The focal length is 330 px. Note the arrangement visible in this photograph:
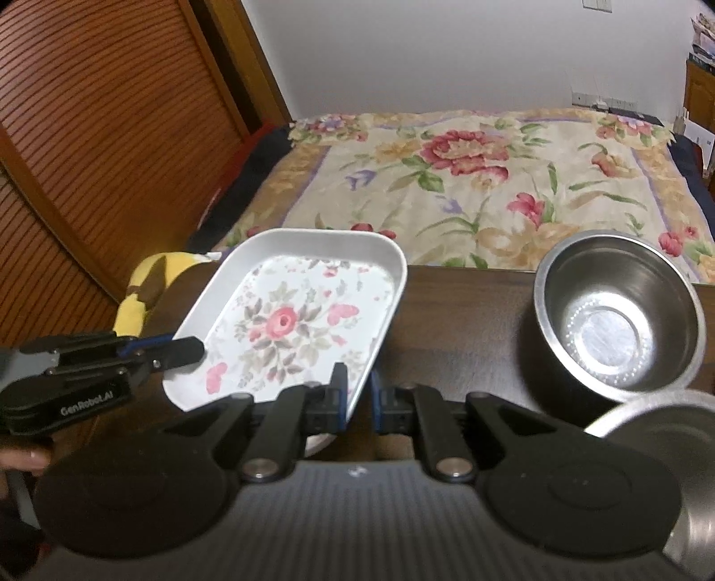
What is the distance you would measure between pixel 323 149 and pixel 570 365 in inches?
40.75

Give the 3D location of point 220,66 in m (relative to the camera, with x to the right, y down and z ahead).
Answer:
(-0.458, -0.749, 0.834)

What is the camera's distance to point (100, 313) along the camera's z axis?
0.648 metres

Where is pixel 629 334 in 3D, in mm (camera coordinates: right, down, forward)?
(193, 29, 177)

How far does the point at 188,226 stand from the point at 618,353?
1016mm

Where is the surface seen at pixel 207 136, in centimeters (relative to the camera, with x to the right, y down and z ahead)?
(-48.0, -49.3, 88.1)

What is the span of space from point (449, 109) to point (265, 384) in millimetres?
1937

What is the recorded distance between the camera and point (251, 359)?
185 mm

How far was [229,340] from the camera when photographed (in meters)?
0.199

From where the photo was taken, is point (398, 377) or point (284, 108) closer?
point (398, 377)

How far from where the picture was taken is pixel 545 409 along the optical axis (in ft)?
0.572

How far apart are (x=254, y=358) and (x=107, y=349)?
0.402 feet

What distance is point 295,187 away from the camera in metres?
0.900

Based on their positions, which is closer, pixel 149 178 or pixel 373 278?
pixel 373 278

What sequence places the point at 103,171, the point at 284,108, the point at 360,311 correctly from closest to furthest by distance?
the point at 360,311 < the point at 103,171 < the point at 284,108

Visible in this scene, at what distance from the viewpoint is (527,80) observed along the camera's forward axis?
4.379 ft

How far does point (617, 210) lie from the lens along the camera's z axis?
568 mm

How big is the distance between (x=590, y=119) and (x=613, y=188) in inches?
15.59

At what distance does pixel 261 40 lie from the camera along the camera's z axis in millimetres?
1539

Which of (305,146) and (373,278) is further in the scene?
(305,146)

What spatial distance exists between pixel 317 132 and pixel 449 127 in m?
0.468

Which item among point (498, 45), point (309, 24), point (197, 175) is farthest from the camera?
point (309, 24)

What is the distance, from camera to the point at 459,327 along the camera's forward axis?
230 millimetres
